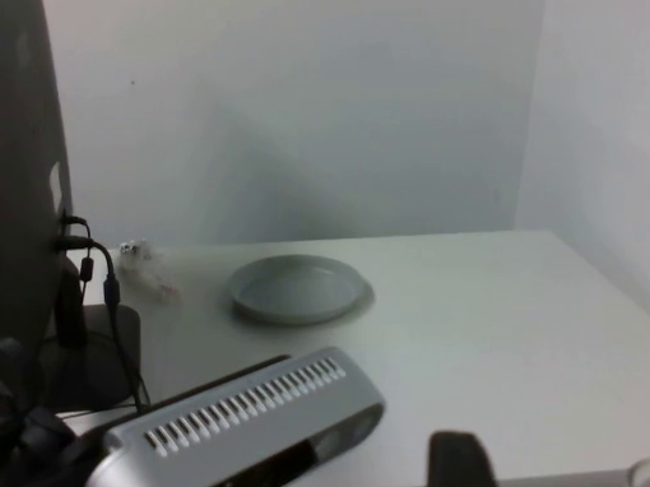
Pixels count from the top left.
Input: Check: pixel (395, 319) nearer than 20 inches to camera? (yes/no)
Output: No
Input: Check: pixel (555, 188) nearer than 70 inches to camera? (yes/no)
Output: Yes
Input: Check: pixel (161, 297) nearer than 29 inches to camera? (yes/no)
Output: No
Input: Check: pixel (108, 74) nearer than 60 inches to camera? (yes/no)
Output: Yes
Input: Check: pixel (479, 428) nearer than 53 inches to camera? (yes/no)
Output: Yes
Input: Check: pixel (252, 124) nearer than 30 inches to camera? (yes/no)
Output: No
